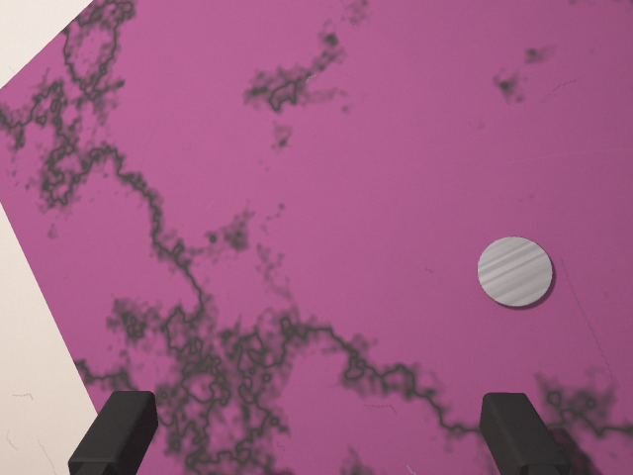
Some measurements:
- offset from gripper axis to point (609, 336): Right by 8cm and up by 1cm.
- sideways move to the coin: Right by 5cm.
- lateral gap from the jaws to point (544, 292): Right by 6cm.
